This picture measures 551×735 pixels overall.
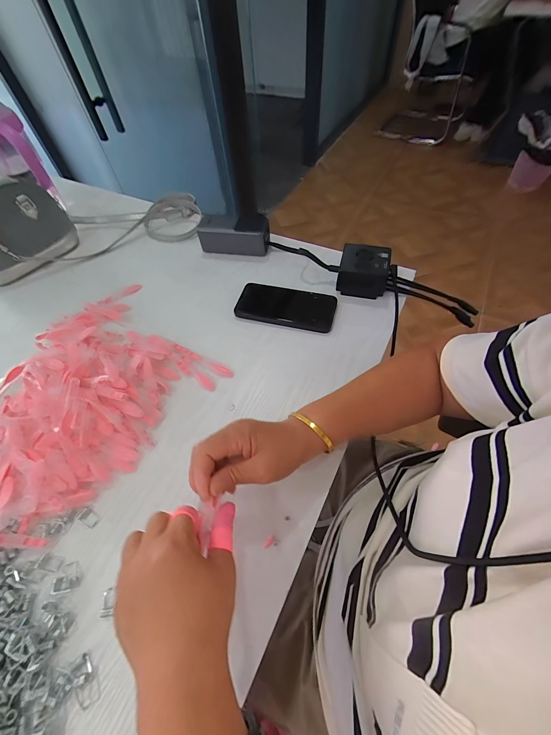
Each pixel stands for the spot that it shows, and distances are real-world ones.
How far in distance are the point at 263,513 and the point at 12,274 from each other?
643 mm

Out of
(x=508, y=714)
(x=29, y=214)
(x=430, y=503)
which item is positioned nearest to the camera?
(x=508, y=714)

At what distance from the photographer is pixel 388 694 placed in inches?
7.75

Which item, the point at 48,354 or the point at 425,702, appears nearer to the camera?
the point at 425,702

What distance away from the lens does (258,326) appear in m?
0.47

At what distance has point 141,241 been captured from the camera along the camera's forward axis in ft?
2.01

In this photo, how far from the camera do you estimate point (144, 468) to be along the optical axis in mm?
360

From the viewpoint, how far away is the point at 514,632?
16.1 cm

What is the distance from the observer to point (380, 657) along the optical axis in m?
0.22

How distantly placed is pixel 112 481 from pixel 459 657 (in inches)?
13.85

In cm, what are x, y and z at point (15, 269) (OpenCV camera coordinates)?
(-49.0, -18.5, 55.5)

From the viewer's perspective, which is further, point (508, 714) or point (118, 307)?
point (118, 307)

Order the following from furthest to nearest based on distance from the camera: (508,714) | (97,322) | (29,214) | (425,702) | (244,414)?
1. (29,214)
2. (97,322)
3. (244,414)
4. (425,702)
5. (508,714)

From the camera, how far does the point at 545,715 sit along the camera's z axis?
5.51 inches

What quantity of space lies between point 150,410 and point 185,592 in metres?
0.24

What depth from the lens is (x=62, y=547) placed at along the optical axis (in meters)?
0.32

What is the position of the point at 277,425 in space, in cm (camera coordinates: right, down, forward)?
(0.2, 5.8, 29.2)

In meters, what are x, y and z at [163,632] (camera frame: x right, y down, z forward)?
(-0.070, 0.164, 0.182)

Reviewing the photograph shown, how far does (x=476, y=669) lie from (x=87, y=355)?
50.4 centimetres

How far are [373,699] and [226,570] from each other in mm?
141

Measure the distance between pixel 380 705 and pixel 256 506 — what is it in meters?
0.17

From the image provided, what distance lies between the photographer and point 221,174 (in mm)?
1474

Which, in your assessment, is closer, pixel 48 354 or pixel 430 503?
pixel 430 503
